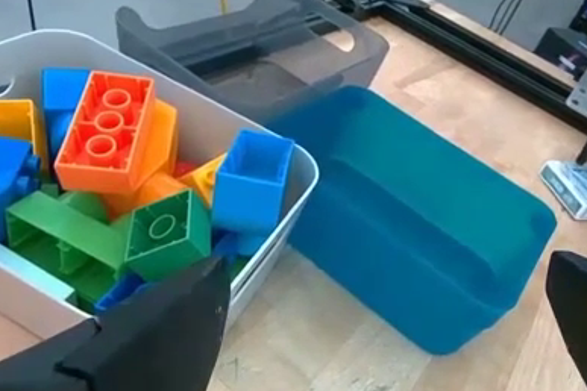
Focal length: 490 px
Imagine someone sliding the grey bin near (x=261, y=43) over to the empty blue bin near (x=443, y=240). Right or left, in the image?
Options: right | left
Answer:
right
In this photo, which way must the grey bin near (x=261, y=43) travel vertically to reach the empty blue bin near (x=443, y=240): up or down?
Options: down | up
Answer:
down
